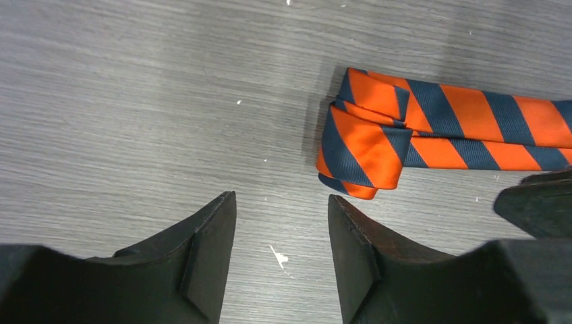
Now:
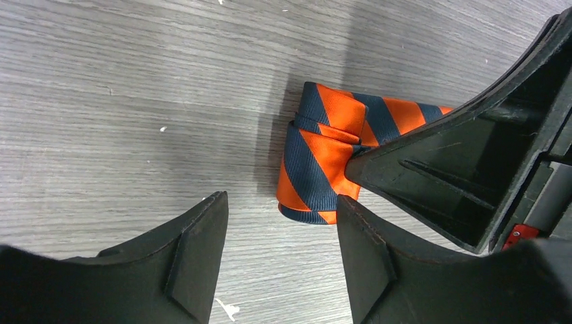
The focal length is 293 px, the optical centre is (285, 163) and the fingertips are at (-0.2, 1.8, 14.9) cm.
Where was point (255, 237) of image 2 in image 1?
[306, 200]
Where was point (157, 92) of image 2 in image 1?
[237, 74]
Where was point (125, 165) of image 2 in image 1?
[211, 127]
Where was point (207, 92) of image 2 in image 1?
[273, 75]
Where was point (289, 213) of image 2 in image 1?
[332, 184]
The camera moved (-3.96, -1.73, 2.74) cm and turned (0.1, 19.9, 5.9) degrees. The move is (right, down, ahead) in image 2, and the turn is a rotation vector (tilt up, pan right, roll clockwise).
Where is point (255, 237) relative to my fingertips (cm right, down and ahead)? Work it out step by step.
In image 1: (306, 200)
Lens distortion: small
Corrected for the turn = (306, 200) rotated by (-0.1, -19.9, -5.9) degrees = (206, 205)
Disparity in x = 206 − 255 = -49 px
Pixels from centre = 206 − 285 = -79 px
Depth = (focal length × move right − pixels from centre × move ahead) ÷ disparity = (293 × (-3.96) − (-79) × 2.74) ÷ (-49) = (-1160.28 − (-216.46)) ÷ (-49) = -943.82 ÷ (-49) = 19.3 cm
Right of the camera = (x − centre x) × depth ÷ focal length = (255 − 285) × 19.3 ÷ 293 = -2.0 cm
Down from the camera = (y − centre y) × depth ÷ focal length = (237 − 163) × 19.3 ÷ 293 = 4.9 cm
From the fingertips = (right, down, depth) − fingertips = (-2.0, 4.9, 19.3) − (-0.2, 1.8, 14.9) = (-1.8, 3.1, 4.4) cm
Would closing now pinch that exact spot? no
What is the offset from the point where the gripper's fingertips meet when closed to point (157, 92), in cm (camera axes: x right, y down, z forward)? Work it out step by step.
In image 1: (237, 74)
Lens distortion: small
Corrected for the turn = (237, 74) rotated by (-0.1, -19.9, -5.9) degrees = (111, 74)
Disparity in x = 111 − 157 = -46 px
Pixels from centre = 111 − 285 = -174 px
Depth = (focal length × move right − pixels from centre × move ahead) ÷ disparity = (293 × (-3.96) − (-174) × 2.74) ÷ (-46) = (-1160.28 − (-476.76)) ÷ (-46) = -683.52 ÷ (-46) = 14.9 cm
Right of the camera = (x − centre x) × depth ÷ focal length = (157 − 285) × 14.9 ÷ 293 = -6.5 cm
Down from the camera = (y − centre y) × depth ÷ focal length = (92 − 163) × 14.9 ÷ 293 = -3.6 cm
From the fingertips = (right, down, depth) − fingertips = (-6.5, -3.6, 14.9) − (-0.2, 1.8, 14.9) = (-6.3, -5.4, 0.0) cm
Would closing now pinch that exact spot? no
